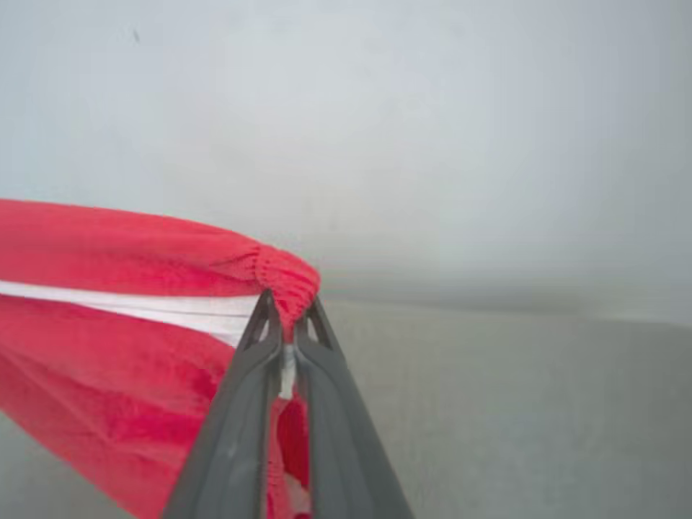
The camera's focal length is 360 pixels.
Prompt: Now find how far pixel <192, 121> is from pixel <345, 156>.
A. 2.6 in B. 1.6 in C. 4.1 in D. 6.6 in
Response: D

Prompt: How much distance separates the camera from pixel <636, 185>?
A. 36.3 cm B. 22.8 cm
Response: A

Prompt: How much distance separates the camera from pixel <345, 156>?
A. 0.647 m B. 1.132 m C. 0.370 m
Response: C

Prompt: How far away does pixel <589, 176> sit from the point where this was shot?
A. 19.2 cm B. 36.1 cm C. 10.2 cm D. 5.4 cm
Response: B

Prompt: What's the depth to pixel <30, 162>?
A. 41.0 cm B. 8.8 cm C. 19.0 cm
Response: A

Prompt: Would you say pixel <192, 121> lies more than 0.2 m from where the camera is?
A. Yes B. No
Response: A

